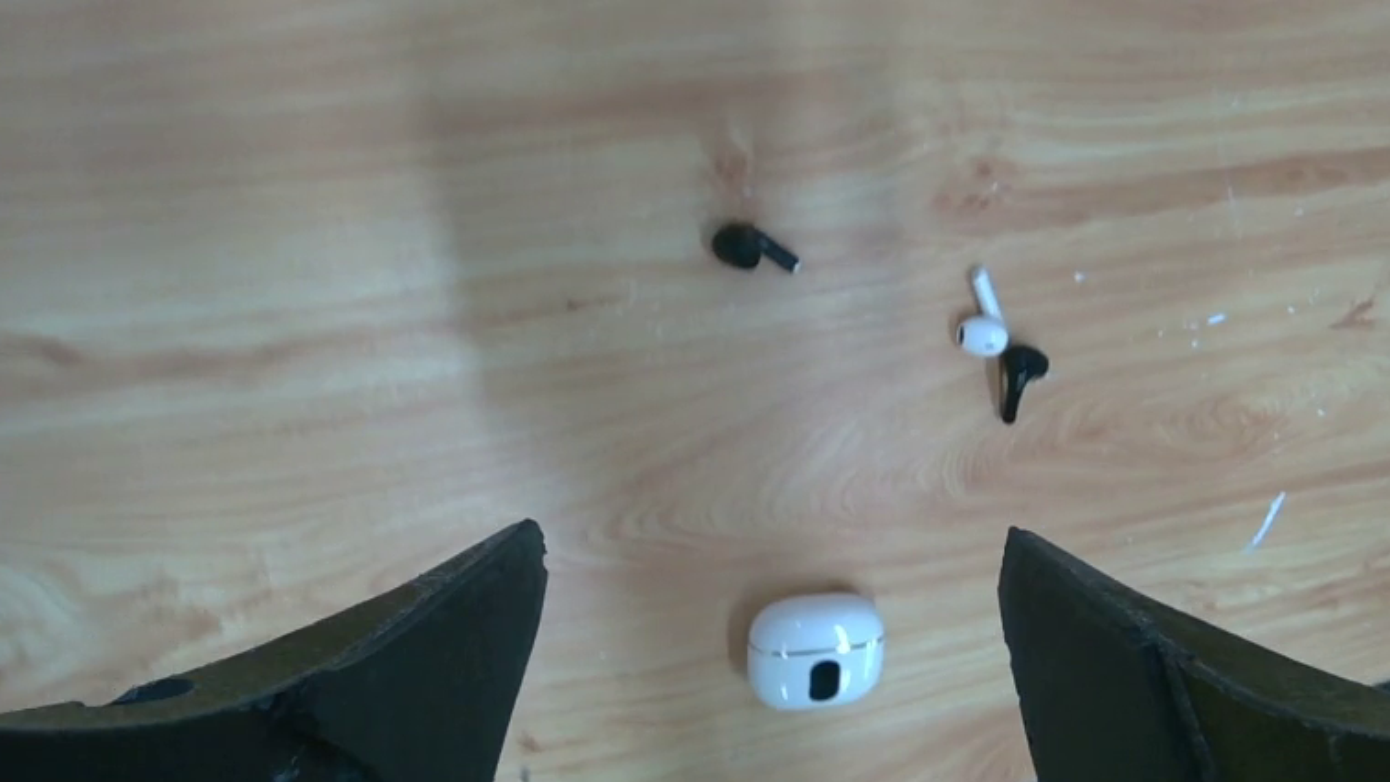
From the image, the width of the white charging case located at <818, 634> is estimated at 5.3 centimetres.
The distance separating the white charging case located at <818, 634> and the white earbud located at <981, 331> is roughly 12.8 centimetres.
The white earbud located at <981, 331> has a depth from the camera of 29.5 centimetres.
